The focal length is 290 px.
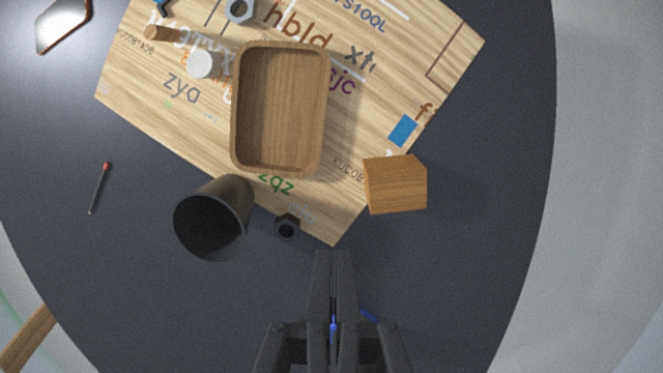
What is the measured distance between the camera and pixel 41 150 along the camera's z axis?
33.1cm

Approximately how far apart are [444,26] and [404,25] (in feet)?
0.161

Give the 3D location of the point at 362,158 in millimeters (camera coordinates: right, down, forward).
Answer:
(36, -34, 338)

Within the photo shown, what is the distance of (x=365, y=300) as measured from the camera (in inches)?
16.81

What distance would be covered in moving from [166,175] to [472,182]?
417 mm

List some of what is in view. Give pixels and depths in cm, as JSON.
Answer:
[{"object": "cylinder", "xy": [203, 63], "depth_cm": 27.0}, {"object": "nut", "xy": [285, 233], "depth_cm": 37.0}, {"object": "block", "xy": [395, 183], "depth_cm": 28.8}, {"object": "tray", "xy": [279, 107], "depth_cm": 31.3}, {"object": "pencil", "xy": [98, 185], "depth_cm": 34.9}, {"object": "cup", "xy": [213, 220], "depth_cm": 34.1}]

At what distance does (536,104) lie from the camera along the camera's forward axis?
1.004ft

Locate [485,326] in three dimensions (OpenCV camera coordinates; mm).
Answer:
(307, 280, 465)

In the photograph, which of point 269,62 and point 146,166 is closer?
point 269,62

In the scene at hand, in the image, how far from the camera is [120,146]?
1.090 ft

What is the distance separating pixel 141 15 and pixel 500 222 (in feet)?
1.899

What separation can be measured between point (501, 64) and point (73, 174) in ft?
2.203

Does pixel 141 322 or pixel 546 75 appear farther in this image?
pixel 141 322

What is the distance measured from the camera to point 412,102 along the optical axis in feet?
1.023

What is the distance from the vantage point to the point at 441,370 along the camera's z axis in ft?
1.710

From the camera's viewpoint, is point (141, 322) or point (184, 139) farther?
point (141, 322)

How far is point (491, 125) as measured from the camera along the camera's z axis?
32.0 centimetres

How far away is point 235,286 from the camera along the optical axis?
420mm
